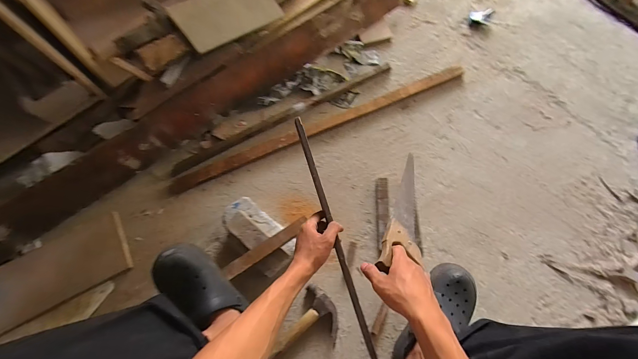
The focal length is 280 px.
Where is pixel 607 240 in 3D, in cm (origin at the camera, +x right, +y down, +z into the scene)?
(74.7, 15.7, 73.4)

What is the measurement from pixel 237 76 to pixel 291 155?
307mm

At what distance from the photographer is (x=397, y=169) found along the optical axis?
2.765ft

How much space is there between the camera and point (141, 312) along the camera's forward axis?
0.427 metres

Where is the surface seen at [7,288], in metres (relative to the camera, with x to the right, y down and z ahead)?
(-0.813, 0.285, 0.739)

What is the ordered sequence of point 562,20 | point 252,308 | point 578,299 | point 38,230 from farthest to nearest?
1. point 562,20
2. point 38,230
3. point 578,299
4. point 252,308

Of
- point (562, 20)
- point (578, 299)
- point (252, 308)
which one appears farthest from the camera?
point (562, 20)

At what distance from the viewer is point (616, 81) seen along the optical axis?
920mm

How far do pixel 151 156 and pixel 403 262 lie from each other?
0.799 metres

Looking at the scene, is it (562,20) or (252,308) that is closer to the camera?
(252,308)

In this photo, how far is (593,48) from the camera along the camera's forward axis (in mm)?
959

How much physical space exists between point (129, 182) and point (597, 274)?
1.286 metres

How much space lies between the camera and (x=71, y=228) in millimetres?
805

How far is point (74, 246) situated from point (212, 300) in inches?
19.68

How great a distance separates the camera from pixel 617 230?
74.1 centimetres

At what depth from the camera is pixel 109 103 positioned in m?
0.932

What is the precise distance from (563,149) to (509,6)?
601mm

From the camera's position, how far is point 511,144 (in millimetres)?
857

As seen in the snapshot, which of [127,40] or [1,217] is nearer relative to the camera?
[1,217]

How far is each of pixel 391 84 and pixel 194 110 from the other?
643 mm

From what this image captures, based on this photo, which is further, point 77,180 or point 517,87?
point 517,87

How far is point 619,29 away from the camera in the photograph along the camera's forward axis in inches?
37.99

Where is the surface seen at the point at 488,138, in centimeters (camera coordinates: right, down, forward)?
(52.1, -12.6, 87.1)
